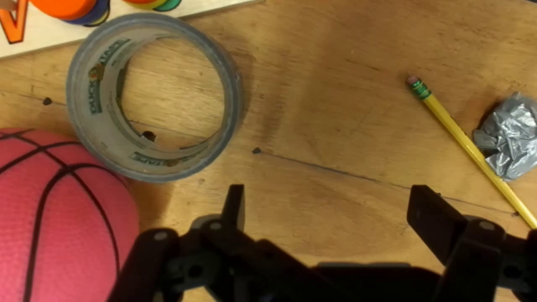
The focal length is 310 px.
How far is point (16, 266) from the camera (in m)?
0.13
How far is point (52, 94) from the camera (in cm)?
20.7
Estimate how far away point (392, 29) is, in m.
0.20
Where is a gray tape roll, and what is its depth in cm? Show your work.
Location: (86, 96)
Endpoints: (78, 49), (225, 146)
Size in pixels = √((225 − 78)² + (146 − 49)²) = 176 px
Actual size ≈ 8.8 cm
Depth = focal length × actual size ÷ size in pixels = 310 × 8.8 ÷ 176 = 15.5 cm
